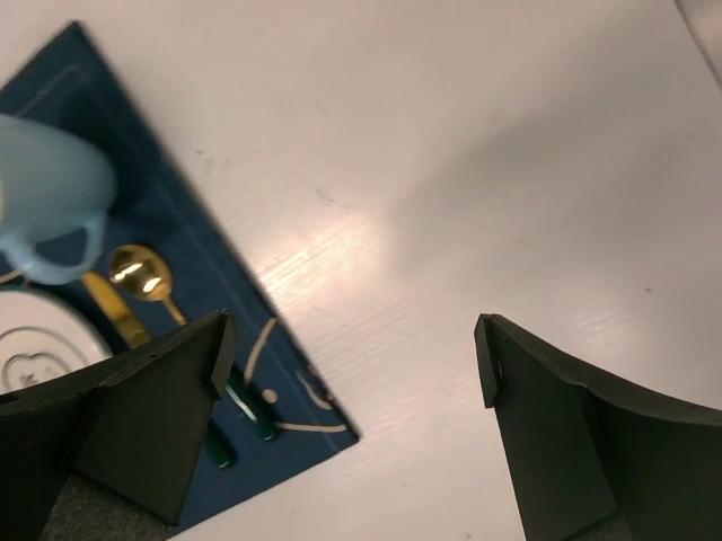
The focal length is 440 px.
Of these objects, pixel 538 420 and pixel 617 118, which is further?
pixel 617 118

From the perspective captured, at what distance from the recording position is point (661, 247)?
0.27 metres

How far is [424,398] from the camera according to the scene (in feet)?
1.05

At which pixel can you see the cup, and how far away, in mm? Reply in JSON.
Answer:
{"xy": [45, 197], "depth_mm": 258}

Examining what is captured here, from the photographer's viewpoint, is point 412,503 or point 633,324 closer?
point 633,324

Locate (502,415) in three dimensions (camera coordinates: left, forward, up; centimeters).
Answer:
(-3.8, 12.9, -4.3)

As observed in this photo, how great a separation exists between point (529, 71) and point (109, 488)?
283 millimetres

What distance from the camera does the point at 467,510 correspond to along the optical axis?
0.33 metres

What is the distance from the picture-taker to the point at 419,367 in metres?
0.32

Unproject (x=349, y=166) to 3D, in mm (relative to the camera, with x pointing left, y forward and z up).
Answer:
(15, 294, 67)

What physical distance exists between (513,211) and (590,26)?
11.4 cm

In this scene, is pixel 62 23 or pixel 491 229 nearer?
pixel 491 229

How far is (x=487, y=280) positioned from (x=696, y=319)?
13.2cm

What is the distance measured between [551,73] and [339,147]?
0.14m

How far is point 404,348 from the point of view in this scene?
31.5cm

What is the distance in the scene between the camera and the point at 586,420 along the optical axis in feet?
0.26

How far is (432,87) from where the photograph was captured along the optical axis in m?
0.28

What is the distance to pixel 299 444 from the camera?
0.34 meters
